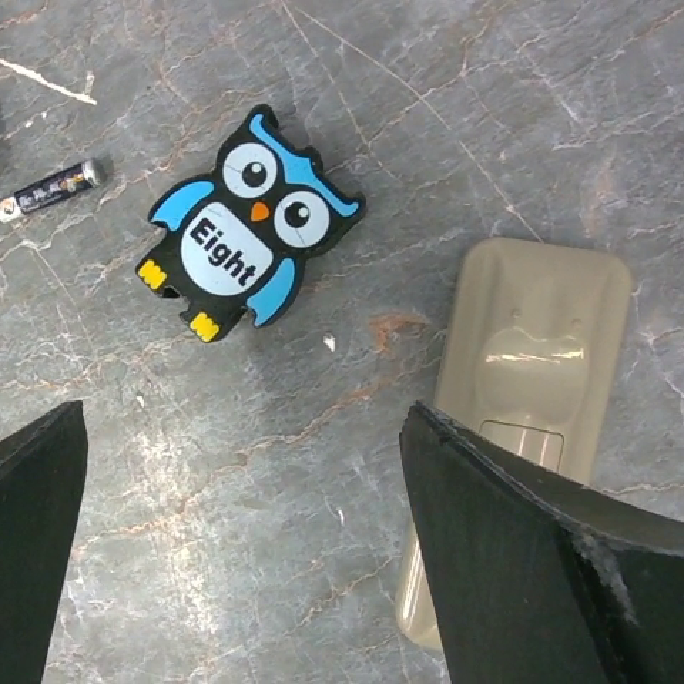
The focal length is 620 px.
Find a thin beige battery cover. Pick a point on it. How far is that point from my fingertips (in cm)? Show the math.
Where the fingertips would meet: pixel (244, 413), depth ≈ 15.0 cm
Thin beige battery cover: pixel (540, 292), depth ≈ 19.4 cm
Forward = object depth - fingertip depth = 19.4 - 15.0 = 4.4 cm
Right of the fingertips ≈ 9.3 cm
Down from the fingertips ≈ -3.3 cm
Total distance = √(forward² + right² + down²) = √(4.4² + 9.3² + (-3.3)²) = 10.8 cm
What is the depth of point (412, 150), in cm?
20.5
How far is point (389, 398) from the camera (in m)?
0.211
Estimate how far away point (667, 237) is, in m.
0.192
